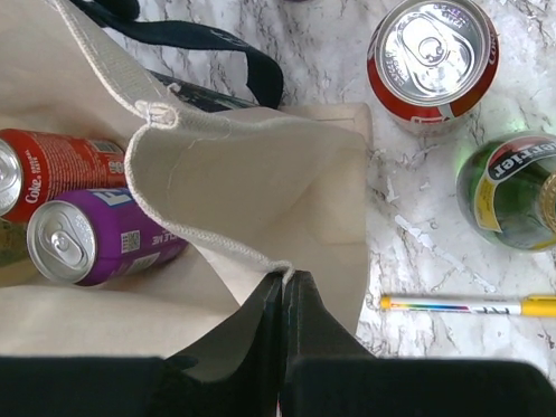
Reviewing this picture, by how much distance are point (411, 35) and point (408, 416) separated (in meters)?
0.213

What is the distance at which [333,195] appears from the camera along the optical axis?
13.11 inches

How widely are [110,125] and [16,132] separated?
3.08 inches

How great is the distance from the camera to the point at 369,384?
0.031 meters

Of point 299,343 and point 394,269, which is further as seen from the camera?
point 394,269

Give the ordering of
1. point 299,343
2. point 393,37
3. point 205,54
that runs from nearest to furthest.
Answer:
1. point 299,343
2. point 393,37
3. point 205,54

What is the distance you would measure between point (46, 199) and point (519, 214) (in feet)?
0.948

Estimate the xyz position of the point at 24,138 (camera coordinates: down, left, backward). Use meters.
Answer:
(-0.046, 0.168, -0.303)

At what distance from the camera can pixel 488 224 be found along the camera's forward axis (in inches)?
8.24

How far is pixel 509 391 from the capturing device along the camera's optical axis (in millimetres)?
30

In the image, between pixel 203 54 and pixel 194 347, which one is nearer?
pixel 194 347

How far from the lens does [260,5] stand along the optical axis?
0.353 m

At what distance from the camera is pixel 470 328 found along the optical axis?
31.6cm

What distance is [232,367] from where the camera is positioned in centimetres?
6.9

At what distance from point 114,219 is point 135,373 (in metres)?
0.277

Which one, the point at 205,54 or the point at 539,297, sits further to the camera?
the point at 205,54

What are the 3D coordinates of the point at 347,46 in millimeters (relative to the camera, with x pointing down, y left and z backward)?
(-122, -53, -333)

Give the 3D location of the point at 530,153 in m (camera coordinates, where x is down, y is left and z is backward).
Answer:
(-0.024, -0.109, -0.182)

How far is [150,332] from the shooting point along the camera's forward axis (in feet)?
0.706

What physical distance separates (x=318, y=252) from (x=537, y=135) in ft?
0.534

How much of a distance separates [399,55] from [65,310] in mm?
223

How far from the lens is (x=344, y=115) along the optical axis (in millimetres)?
337

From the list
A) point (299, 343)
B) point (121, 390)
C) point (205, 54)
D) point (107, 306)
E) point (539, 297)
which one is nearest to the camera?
point (121, 390)
